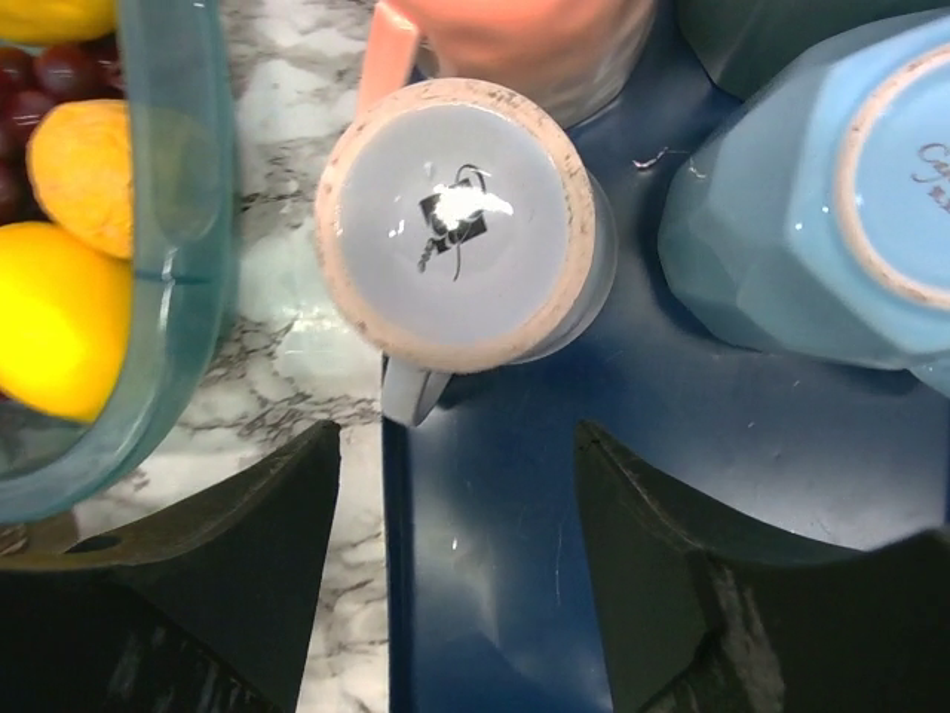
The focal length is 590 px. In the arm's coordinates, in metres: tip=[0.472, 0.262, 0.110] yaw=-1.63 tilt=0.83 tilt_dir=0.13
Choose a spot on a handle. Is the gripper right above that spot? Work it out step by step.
Handle: at (413, 389)
Spot straight below the gripper: (506, 395)
Error right in the picture ≈ -0.020 m
Error up in the picture ≈ 0.009 m
Picture right, in the arm's axes = (cos(yaw), sin(yaw)) = (cos(-1.63), sin(-1.63)) = (-0.059, -0.998)
Picture up, in the arm's axes = (-sin(yaw), cos(yaw)) = (0.998, -0.059)
Move = error right * picture right + error up * picture up = -0.020 * (-0.059, -0.998) + 0.009 * (0.998, -0.059) = (0.010, 0.019) m
New position = tip + move = (0.472, 0.262) + (0.010, 0.019) = (0.482, 0.281) m
Distance to move = sqrt(0.010^2 + 0.019^2) = 0.021 m
Lined up (within 0.02 m)? 0.021 >= 0.02, so no
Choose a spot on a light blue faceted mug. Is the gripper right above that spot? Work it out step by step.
Light blue faceted mug: at (806, 223)
Spot straight below the gripper: (506, 395)
Error right in the picture ≈ 0.074 m
Error up in the picture ≈ 0.047 m
Picture right, in the arm's axes = (cos(yaw), sin(yaw)) = (cos(-1.63), sin(-1.63)) = (-0.059, -0.998)
Picture up, in the arm's axes = (-sin(yaw), cos(yaw)) = (0.998, -0.059)
Move = error right * picture right + error up * picture up = 0.074 * (-0.059, -0.998) + 0.047 * (0.998, -0.059) = (0.043, -0.077) m
New position = tip + move = (0.472, 0.262) + (0.043, -0.077) = (0.515, 0.185) m
Distance to move = sqrt(0.043^2 + (-0.077)^2) = 0.088 m
Lined up (within 0.02 m)? 0.088 >= 0.02, so no
